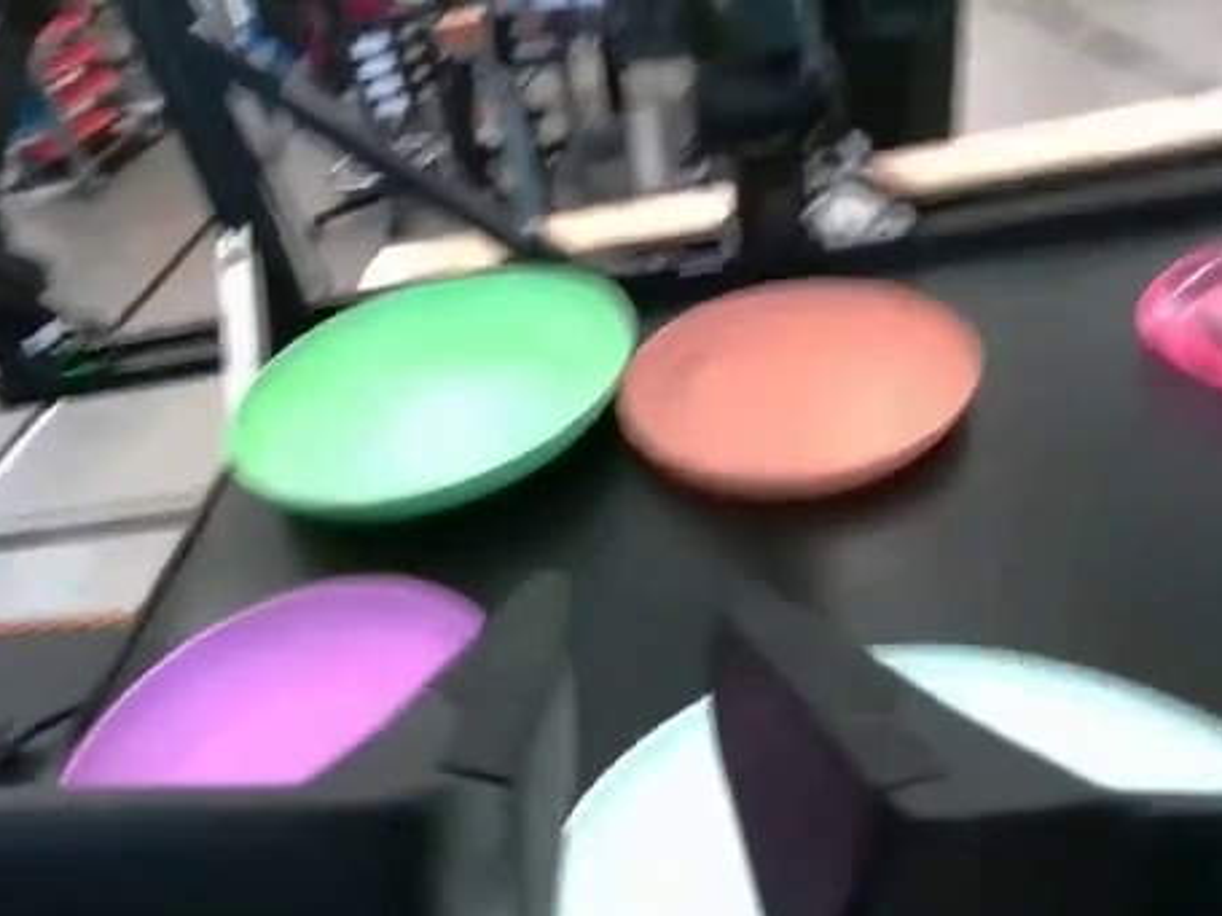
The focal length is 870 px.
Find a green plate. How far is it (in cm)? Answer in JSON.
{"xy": [433, 393], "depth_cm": 57.0}
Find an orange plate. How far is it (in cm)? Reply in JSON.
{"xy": [804, 380], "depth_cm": 49.0}
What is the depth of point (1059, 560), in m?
0.356
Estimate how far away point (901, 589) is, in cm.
36.2
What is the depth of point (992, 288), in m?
0.527
